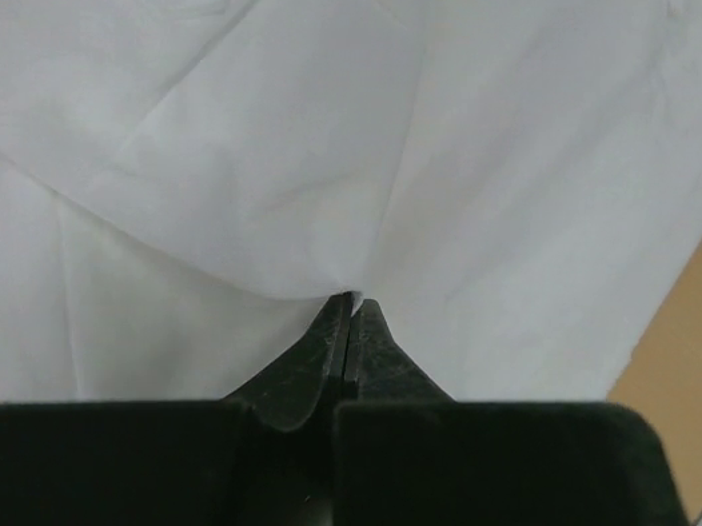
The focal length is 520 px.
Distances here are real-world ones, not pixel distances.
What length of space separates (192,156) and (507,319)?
12.3 cm

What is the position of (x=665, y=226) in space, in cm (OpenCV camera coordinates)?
(13.0, -1.5, 20.9)

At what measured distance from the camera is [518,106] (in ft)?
0.573

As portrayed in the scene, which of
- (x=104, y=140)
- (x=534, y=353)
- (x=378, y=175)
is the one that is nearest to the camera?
(x=104, y=140)

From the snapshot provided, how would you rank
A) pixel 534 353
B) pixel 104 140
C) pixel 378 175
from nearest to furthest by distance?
1. pixel 104 140
2. pixel 378 175
3. pixel 534 353

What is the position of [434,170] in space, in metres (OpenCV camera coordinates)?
(0.027, -0.030, 0.170)

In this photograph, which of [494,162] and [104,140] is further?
[494,162]

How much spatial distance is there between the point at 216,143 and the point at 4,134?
53 mm

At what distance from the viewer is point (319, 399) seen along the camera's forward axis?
78 mm

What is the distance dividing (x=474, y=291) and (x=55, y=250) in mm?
131

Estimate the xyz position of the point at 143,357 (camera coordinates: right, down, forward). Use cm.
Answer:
(-6.0, 2.7, 15.5)

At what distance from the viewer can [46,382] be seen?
15.1 cm

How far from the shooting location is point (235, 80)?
14.5 centimetres

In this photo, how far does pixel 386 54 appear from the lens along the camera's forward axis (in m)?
0.156

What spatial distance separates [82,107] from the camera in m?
0.138

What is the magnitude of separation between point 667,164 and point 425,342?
0.123m

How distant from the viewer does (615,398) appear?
229 millimetres

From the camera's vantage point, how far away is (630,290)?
0.209 meters

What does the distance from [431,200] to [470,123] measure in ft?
0.095

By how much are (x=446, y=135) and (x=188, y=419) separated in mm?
150

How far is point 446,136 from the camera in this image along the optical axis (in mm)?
169

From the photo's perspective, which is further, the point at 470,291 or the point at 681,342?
the point at 681,342

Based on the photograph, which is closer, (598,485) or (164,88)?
(598,485)
